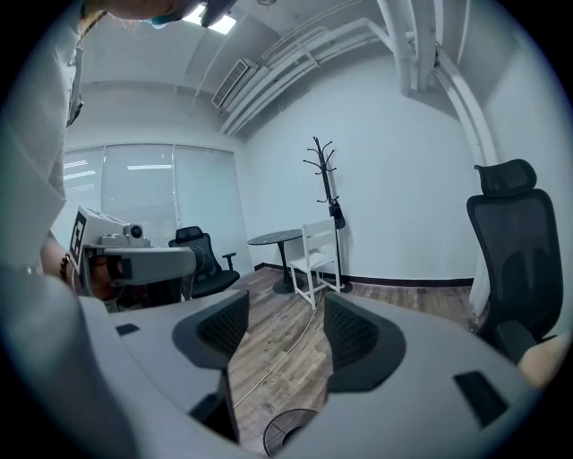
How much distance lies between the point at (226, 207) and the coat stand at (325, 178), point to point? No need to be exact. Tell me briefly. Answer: Around 5 ft.
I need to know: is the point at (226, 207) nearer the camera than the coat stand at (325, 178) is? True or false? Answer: False.
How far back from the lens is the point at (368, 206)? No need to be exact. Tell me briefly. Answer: 4 ft from the camera.
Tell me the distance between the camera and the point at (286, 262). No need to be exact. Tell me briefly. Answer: That's 7 ft.
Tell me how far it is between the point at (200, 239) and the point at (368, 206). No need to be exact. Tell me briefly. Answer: Roughly 7 ft.
